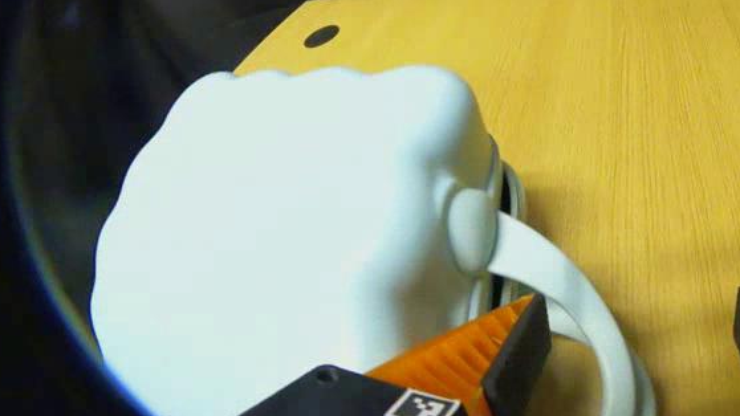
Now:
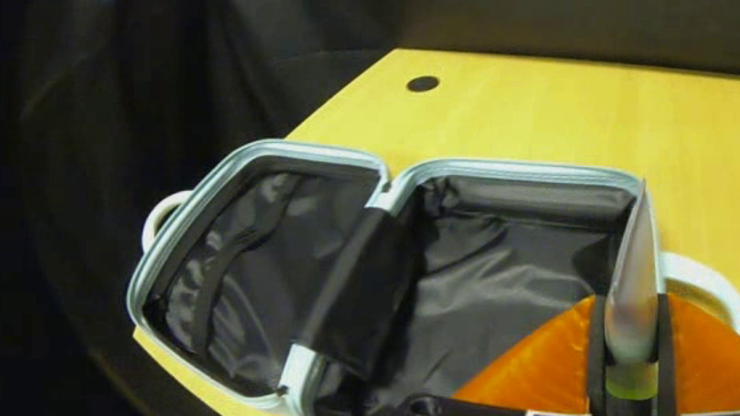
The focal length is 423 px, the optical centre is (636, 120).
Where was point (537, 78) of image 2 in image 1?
[457, 12]
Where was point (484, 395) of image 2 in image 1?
on the gripper
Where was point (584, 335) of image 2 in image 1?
on the gripper
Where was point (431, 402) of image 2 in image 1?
on the gripper
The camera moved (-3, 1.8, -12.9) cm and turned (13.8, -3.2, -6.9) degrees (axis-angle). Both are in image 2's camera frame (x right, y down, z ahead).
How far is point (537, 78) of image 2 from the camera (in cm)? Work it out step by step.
Match in image 1: (457, 12)
Lens distortion: too large to triangulate
Depth ≈ 65.6 cm
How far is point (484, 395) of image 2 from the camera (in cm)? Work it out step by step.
Match in image 1: it moves with the camera, so can't triangulate
Depth ≈ 7.3 cm
